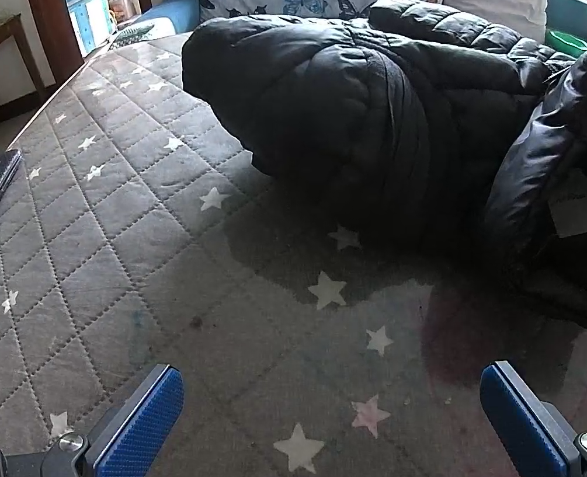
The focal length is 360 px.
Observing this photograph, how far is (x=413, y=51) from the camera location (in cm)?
19.5

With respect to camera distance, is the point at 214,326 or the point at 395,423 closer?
the point at 395,423

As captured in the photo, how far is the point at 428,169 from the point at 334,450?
16.8 centimetres

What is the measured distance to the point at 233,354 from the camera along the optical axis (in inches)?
8.08

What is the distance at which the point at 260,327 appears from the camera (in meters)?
0.216

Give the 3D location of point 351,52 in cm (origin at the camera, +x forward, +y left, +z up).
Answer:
(18.3, -3.1, 10.8)

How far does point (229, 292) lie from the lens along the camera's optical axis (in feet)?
0.764

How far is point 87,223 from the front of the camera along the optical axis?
0.938 feet

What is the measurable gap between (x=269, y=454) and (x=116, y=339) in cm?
12.7

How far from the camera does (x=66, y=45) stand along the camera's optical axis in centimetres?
201.6

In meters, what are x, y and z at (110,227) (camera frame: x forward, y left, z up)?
(0.280, 0.159, 0.011)

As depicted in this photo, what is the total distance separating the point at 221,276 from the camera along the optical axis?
24.1 centimetres

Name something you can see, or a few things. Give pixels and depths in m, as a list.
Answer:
- grey star-quilted mattress (125, 234): 0.273 m
- large black puffer coat (388, 129): 0.179 m

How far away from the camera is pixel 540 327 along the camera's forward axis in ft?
0.647

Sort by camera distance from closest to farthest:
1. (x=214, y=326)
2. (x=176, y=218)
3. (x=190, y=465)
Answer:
(x=190, y=465)
(x=214, y=326)
(x=176, y=218)

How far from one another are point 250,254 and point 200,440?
130mm

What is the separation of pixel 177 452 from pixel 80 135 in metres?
0.398

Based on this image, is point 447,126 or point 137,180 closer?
point 447,126
